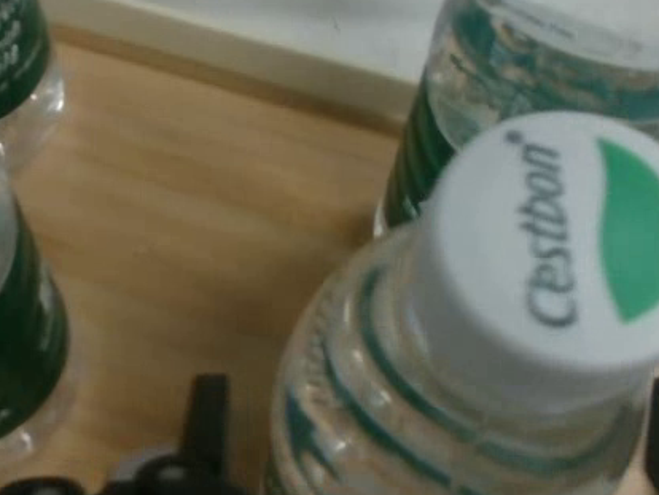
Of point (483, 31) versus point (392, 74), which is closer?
point (483, 31)

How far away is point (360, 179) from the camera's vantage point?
32.4 cm

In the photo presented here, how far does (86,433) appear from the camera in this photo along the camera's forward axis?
0.281m

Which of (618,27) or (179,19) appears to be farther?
(179,19)

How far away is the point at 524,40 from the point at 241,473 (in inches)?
6.08

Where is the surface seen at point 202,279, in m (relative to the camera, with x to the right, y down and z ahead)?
(-0.040, 0.010, 0.304)

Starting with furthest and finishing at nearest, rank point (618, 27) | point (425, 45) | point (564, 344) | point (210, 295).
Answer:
point (425, 45) > point (210, 295) > point (618, 27) > point (564, 344)

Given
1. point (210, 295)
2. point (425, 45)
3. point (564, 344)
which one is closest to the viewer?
point (564, 344)

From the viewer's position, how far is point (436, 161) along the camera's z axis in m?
0.231

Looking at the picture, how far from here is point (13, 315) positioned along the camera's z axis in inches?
8.18

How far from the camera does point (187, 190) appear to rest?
1.037 feet

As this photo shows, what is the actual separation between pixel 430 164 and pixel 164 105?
0.419 feet

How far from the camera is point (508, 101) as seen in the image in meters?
0.198

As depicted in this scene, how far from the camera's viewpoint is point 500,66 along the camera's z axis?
19.3 cm

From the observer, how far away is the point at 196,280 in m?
0.303

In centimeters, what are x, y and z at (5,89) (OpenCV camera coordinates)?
(-9.5, -4.6, 27.7)

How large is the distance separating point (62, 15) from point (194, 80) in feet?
0.172

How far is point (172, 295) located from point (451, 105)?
0.410 ft

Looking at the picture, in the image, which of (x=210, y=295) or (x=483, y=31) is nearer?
(x=483, y=31)

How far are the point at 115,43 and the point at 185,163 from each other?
0.175 feet

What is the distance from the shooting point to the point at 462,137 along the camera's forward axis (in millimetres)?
215

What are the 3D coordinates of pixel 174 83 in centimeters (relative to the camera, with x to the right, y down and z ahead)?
(-5.4, -5.7, 33.3)

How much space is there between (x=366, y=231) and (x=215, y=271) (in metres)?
0.051
